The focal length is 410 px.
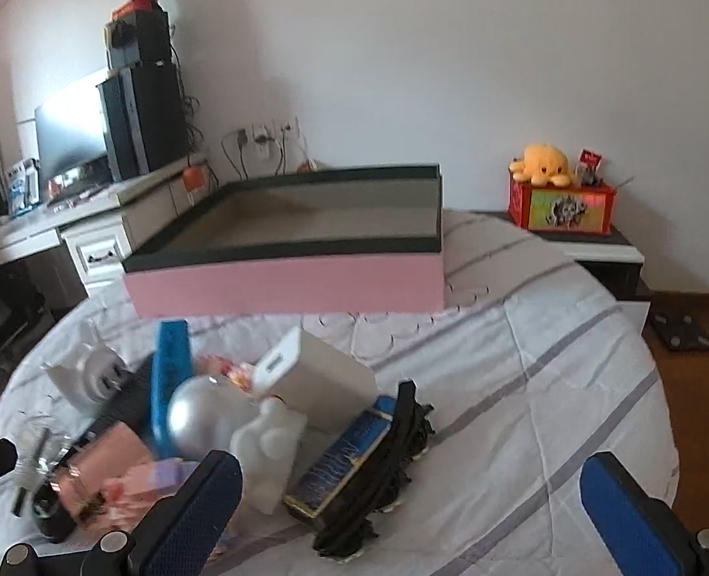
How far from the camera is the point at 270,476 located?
153mm

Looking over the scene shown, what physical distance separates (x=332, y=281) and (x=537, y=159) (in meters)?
1.054

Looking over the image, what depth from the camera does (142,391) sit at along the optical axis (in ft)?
0.719

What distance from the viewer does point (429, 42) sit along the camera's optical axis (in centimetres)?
114.2

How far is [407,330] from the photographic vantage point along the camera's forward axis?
0.272 metres

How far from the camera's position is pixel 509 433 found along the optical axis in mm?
180

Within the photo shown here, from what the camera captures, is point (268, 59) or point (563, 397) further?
point (268, 59)

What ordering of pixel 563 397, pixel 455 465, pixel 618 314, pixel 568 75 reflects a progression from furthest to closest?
pixel 568 75
pixel 618 314
pixel 563 397
pixel 455 465

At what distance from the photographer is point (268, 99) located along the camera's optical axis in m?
1.316

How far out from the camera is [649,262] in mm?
1333

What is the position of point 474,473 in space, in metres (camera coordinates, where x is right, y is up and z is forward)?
(0.053, -0.083, 0.163)

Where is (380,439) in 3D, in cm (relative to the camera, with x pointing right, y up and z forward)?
(1.1, -6.9, 17.8)

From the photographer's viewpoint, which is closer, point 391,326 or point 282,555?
point 282,555

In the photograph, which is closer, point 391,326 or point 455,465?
point 455,465

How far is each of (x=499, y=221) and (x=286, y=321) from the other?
0.263m

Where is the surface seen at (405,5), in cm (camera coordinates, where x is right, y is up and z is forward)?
(12.9, 93.9, 109.2)

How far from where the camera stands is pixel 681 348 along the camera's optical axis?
113.4 cm

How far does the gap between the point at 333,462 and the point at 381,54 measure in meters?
1.334

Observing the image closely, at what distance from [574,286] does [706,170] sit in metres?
1.505

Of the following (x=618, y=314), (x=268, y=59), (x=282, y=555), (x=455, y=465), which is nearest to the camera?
(x=282, y=555)

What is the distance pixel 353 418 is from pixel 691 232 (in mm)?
1743

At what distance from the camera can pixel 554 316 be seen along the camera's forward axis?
0.261 m

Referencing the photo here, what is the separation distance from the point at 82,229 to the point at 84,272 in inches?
6.19
